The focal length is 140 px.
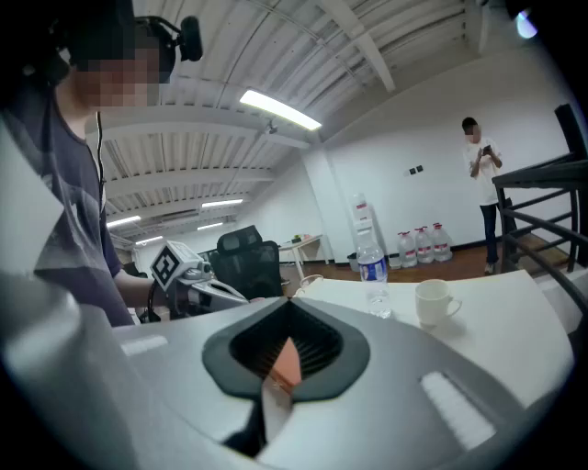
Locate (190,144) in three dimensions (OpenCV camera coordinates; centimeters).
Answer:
(-172.8, -147.5, 182.5)

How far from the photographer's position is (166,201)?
318.9cm

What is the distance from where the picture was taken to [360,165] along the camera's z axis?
7.173ft

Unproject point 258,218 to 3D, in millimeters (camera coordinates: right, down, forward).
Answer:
(-1169, -450, 4771)

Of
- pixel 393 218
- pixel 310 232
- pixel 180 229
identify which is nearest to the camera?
pixel 393 218

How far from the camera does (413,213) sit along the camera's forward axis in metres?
1.746

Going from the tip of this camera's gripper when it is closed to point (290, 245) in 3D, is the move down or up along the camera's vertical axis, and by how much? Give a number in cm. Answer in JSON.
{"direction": "down", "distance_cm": 24.9}

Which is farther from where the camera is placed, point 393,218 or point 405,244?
point 393,218

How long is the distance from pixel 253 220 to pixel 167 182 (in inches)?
124.73

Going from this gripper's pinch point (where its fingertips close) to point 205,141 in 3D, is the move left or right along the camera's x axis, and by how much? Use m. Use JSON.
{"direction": "left", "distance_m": 1.470}

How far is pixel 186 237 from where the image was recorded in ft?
14.199

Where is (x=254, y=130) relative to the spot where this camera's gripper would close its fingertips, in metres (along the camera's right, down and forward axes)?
(-0.541, -1.503, 1.609)

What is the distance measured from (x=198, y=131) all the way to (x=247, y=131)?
0.671 m

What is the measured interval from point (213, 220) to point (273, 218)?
8.219ft

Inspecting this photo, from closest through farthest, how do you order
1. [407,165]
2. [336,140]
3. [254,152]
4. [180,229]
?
[407,165], [336,140], [254,152], [180,229]

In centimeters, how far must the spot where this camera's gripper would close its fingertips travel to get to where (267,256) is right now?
88.2

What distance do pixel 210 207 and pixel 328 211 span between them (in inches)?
157.59

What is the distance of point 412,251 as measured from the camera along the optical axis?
5.403 feet

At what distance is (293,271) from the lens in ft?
11.661

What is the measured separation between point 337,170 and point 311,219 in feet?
4.124

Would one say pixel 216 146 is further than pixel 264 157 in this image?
No

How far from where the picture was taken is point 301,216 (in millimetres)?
3441

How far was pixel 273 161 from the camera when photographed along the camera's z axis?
3.403 meters

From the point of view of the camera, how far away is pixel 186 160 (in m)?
2.152

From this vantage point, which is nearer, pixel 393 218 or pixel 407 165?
pixel 407 165

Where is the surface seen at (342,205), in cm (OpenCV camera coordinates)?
(94.0, -48.0, 247.8)

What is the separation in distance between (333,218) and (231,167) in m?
2.648
